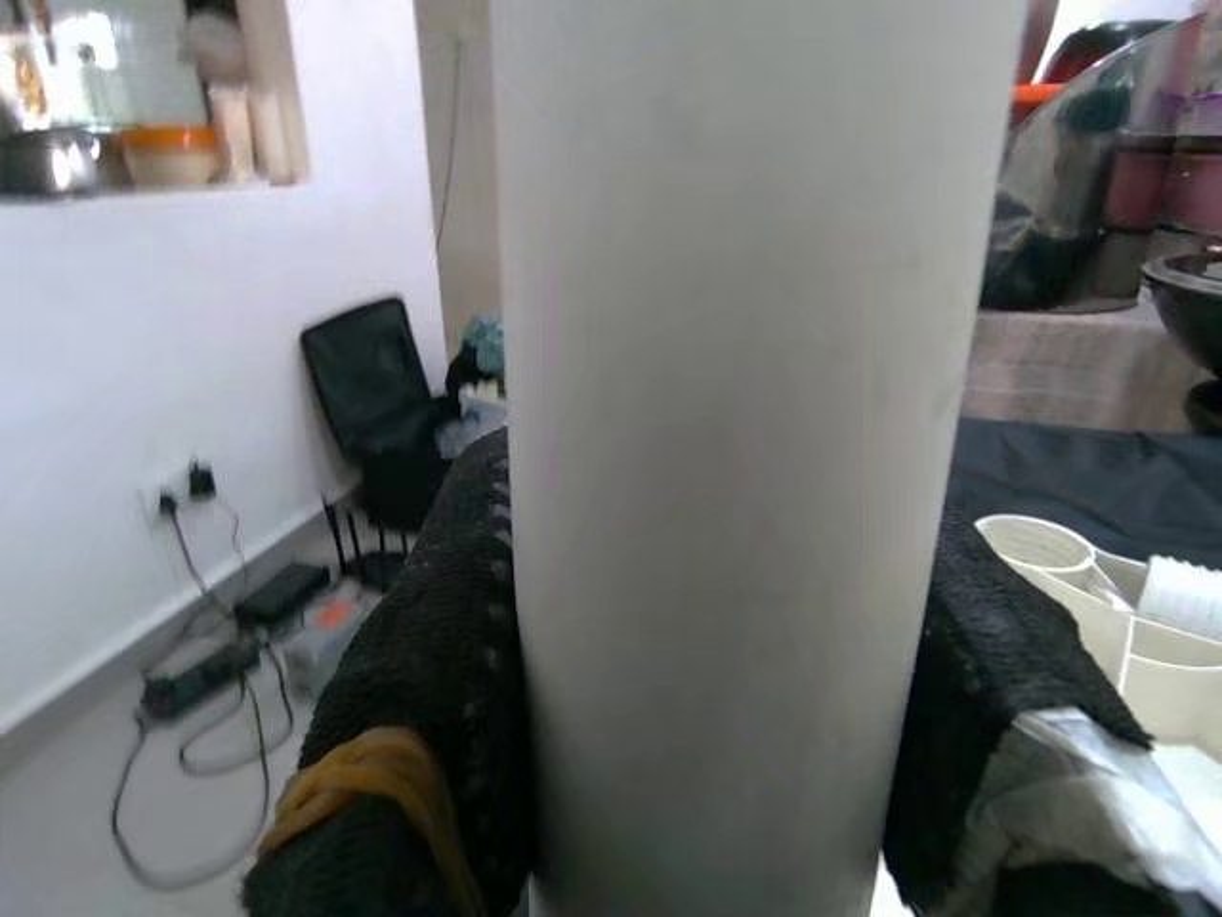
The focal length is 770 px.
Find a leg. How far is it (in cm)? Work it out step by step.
Position in the image: (737, 419)
Opposite edges: (512, 458), (949, 458)
Span in the image = 949 - 512 = 437 px
Real span ≈ 3.3 cm
Depth = focal length × real span / span in the image = 770 × 3.3 / 437 = 5.8 cm
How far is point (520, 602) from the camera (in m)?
0.06
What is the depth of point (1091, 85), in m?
0.88
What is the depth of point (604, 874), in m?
0.06
